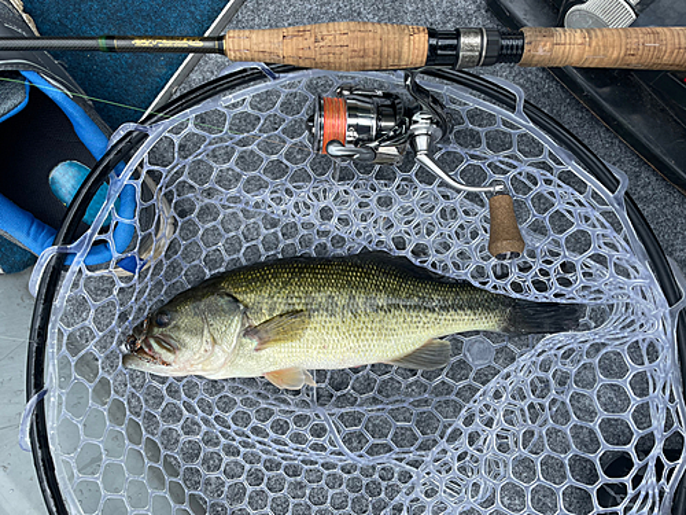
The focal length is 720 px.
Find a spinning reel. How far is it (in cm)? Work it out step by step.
Pixel: (393, 139)
Opposite edges: (321, 98), (522, 238)
Span in pixels = √((522 - 321)² + (238 - 98)²) = 245 px
Actual span ≈ 18.2 cm
Distance from the camera = focal length × actual span / span in pixels = 720 × 18.2 / 245 = 53.5 cm
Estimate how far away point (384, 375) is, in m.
0.643
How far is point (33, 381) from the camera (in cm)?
50.4
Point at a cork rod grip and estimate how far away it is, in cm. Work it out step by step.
Pixel: (332, 46)
Opposite edges: (225, 46), (427, 47)
Span in pixels = √((427 - 225)² + (47 - 46)²) = 202 px
Actual span ≈ 13.3 cm
Distance from the camera = focal length × actual span / span in pixels = 720 × 13.3 / 202 = 47.4 cm
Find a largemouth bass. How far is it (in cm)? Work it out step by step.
Pixel: (325, 319)
Opposite edges: (128, 339), (576, 306)
Span in pixels = √((576 - 128)² + (339 - 306)²) = 449 px
Actual span ≈ 34.8 cm
Distance from the camera = focal length × actual span / span in pixels = 720 × 34.8 / 449 = 55.8 cm
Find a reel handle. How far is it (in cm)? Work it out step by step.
Pixel: (504, 228)
Opposite edges: (500, 195), (508, 258)
Span in pixels = √((508 - 500)² + (258 - 195)²) = 64 px
Actual span ≈ 4.7 cm
Distance from the camera = focal length × actual span / span in pixels = 720 × 4.7 / 64 = 52.9 cm
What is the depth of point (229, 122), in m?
0.669
